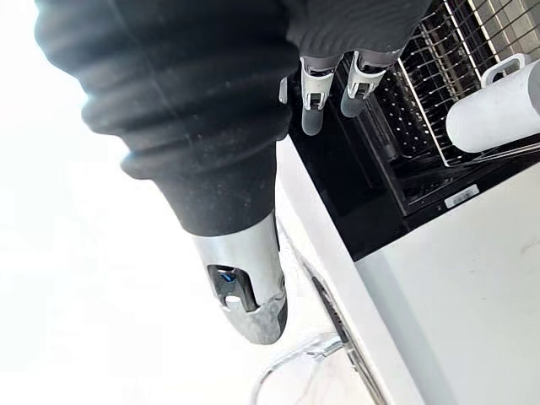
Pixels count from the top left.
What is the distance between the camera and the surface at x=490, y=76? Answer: Around 38.2 cm.
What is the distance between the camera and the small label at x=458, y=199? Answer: Around 39.0 cm.
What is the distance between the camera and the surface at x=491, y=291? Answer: Around 38.6 cm.
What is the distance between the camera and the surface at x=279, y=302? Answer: Around 7.1 cm.
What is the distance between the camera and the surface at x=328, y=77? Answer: Around 15.9 cm.
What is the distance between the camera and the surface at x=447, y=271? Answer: Around 38.2 cm.
